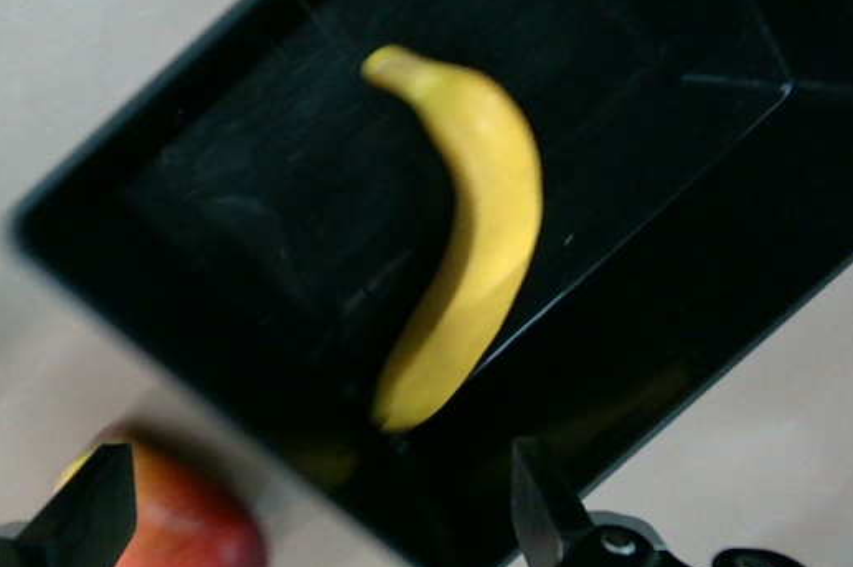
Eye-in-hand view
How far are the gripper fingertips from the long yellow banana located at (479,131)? ~16.7 centimeters
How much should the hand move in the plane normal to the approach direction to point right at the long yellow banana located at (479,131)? right by 6.0 centimeters / up by 8.8 centimeters
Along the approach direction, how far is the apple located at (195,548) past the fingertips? ~12.0 centimeters
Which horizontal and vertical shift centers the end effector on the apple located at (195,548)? left by 6.9 centimeters / down by 10.3 centimeters
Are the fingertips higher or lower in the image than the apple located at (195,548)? higher
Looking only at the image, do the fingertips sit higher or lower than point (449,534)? higher
